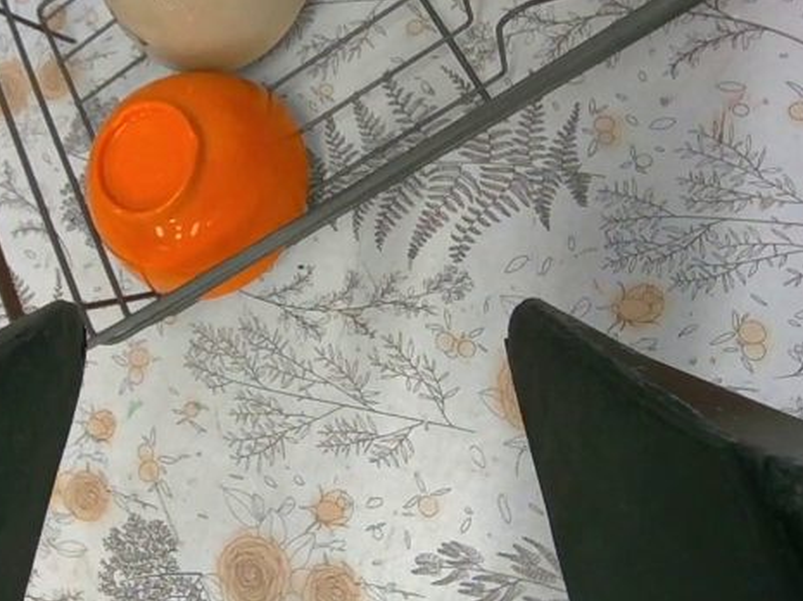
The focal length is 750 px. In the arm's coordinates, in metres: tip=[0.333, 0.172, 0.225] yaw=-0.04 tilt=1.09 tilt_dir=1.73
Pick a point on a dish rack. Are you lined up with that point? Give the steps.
Dish rack: at (411, 95)
Spot straight below the gripper: (470, 340)
Error right in the picture ≈ -0.023 m
Error up in the picture ≈ 0.123 m
Picture right, in the arm's axes = (cos(yaw), sin(yaw)) = (cos(-0.04), sin(-0.04)) = (0.999, -0.040)
Picture up, in the arm's axes = (-sin(yaw), cos(yaw)) = (0.040, 0.999)
Move = error right · picture right + error up · picture up = -0.023 · (0.999, -0.040) + 0.123 · (0.040, 0.999) = (-0.018, 0.124) m
New position = tip + move = (0.333, 0.172) + (-0.018, 0.124) = (0.315, 0.296) m
Distance to move = √((-0.018)² + 0.124²) = 0.125 m
Lined up (within 0.02 m)? 0.125 ≥ 0.02, so no
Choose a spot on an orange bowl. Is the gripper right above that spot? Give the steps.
Orange bowl: at (197, 158)
Spot straight below the gripper: (470, 340)
Error right in the picture ≈ -0.101 m
Error up in the picture ≈ 0.079 m
Picture right, in the arm's axes = (cos(yaw), sin(yaw)) = (cos(-0.04), sin(-0.04)) = (0.999, -0.040)
Picture up, in the arm's axes = (-sin(yaw), cos(yaw)) = (0.040, 0.999)
Move = error right · picture right + error up · picture up = -0.101 · (0.999, -0.040) + 0.079 · (0.040, 0.999) = (-0.098, 0.083) m
New position = tip + move = (0.333, 0.172) + (-0.098, 0.083) = (0.235, 0.255) m
Distance to move = √((-0.098)² + 0.083²) = 0.128 m
Lined up (within 0.02 m)? 0.128 ≥ 0.02, so no
